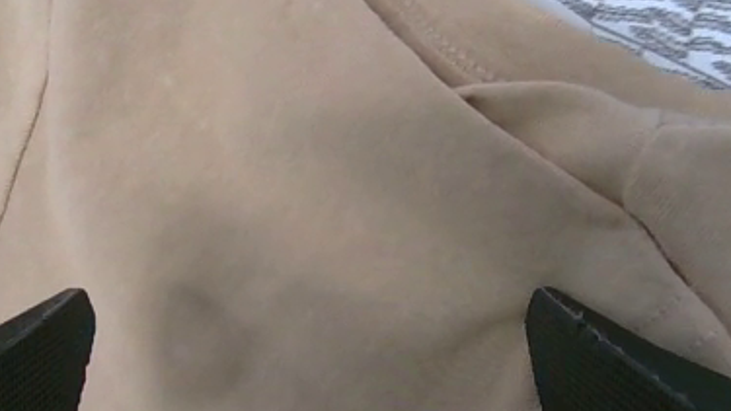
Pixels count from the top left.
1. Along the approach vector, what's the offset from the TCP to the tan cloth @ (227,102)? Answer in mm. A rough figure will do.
48
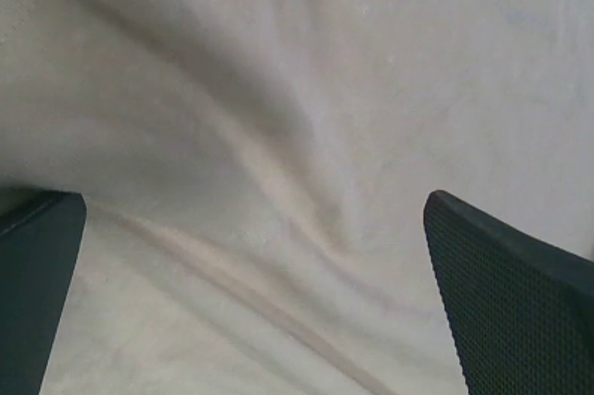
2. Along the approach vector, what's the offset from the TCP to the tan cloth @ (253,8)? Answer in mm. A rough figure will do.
47
